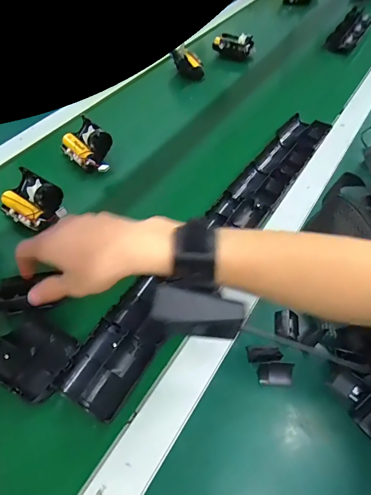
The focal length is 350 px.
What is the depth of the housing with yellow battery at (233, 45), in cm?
77.4
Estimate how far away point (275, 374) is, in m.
0.334
